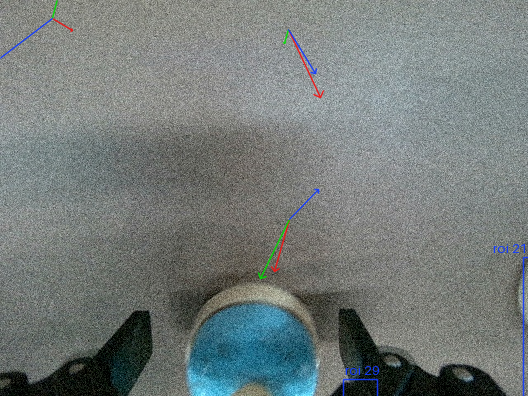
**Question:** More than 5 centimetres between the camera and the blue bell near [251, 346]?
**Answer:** Yes

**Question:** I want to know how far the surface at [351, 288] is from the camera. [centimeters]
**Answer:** The camera is separated from the surface at [351, 288] by 16.0 centimetres.

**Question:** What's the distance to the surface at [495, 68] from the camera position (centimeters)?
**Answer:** The surface at [495, 68] has a depth from the camera of 14.0 centimetres.

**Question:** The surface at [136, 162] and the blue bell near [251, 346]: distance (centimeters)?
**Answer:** Between the surface at [136, 162] and the blue bell near [251, 346], the distance is 9.4 centimetres.

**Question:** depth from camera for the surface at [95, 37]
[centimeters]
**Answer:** The range from the camera to the surface at [95, 37] is 13.6 centimetres.

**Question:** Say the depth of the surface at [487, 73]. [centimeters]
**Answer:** The image puts the surface at [487, 73] at a depth of 14.1 centimetres.

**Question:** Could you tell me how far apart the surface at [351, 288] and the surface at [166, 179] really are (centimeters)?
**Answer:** The segment joining the surface at [351, 288] and the surface at [166, 179] has a length of 10.4 centimetres.

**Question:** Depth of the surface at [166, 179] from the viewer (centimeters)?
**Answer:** Measured from the camera, the surface at [166, 179] is 14.8 centimetres away.

